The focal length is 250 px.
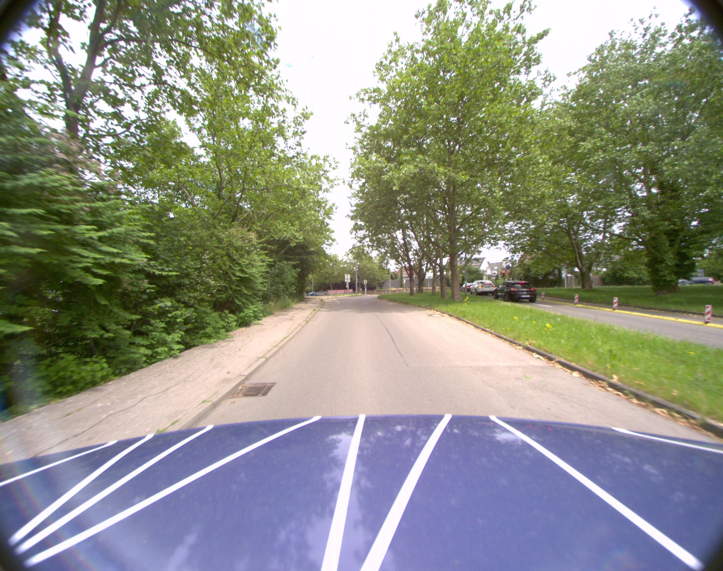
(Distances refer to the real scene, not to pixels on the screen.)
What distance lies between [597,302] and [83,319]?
24.9m

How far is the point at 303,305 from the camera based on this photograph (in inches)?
806

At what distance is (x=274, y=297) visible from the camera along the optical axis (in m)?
15.1

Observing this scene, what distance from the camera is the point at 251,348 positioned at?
6.59 meters

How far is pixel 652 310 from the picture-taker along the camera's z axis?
13.8 metres

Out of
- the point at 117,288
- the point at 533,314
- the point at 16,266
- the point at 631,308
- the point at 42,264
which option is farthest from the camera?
the point at 631,308

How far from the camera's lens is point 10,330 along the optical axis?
9.32 feet

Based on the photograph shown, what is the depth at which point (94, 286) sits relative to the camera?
11.2 feet

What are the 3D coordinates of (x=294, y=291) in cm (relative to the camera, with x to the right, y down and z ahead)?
(-546, 27, 2023)

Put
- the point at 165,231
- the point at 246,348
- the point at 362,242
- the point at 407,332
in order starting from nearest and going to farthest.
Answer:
1. the point at 165,231
2. the point at 246,348
3. the point at 407,332
4. the point at 362,242

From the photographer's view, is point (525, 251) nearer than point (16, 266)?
No

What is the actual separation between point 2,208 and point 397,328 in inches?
334

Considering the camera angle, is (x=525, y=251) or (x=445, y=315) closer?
(x=445, y=315)

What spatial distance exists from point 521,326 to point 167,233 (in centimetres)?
948

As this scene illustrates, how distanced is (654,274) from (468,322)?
1920 cm

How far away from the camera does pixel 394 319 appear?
11269mm

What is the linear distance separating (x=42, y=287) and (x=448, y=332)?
28.4ft

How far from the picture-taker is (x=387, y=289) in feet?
253

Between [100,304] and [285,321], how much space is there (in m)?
6.80

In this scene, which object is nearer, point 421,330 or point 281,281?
point 421,330

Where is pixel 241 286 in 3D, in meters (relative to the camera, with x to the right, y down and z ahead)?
(-4.58, -0.06, 9.58)

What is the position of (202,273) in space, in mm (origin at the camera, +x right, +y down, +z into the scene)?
(-4543, -428, 7165)

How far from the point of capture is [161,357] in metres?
5.05
